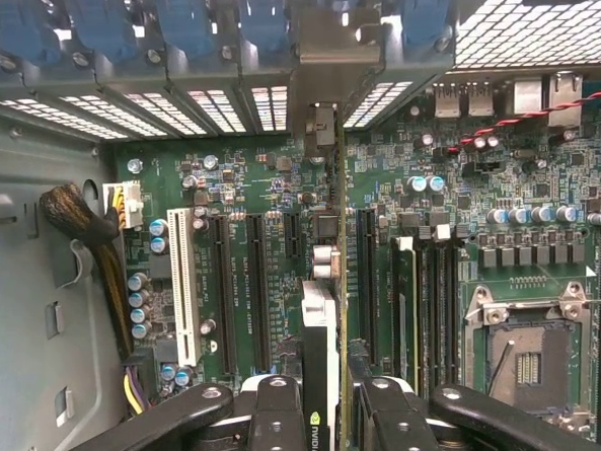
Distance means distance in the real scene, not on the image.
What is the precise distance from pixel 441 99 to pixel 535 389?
0.180 m

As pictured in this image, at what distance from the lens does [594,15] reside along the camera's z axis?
13.6 cm

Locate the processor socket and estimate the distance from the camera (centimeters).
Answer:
[527,360], 23.5 centimeters

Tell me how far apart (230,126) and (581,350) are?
240 mm

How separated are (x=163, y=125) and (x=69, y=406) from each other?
133 millimetres

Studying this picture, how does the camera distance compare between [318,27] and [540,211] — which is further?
[540,211]

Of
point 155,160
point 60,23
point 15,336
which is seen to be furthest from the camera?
point 155,160

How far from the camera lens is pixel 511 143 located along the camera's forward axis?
22.8 centimetres

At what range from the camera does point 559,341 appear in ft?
0.771

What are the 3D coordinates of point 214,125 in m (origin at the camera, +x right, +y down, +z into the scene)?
(-0.040, -0.047, 0.186)

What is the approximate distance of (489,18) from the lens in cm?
13.4

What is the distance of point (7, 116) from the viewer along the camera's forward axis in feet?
0.455

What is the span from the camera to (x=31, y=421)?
14.9 centimetres

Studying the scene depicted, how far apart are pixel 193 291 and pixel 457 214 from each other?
0.511 feet

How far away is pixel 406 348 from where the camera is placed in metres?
0.226

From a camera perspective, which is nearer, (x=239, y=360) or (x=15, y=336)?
(x=15, y=336)

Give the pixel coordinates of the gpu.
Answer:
(322, 334)

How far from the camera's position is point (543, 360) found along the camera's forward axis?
235 millimetres

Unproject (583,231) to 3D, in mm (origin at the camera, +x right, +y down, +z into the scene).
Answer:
(166, 4, 233)
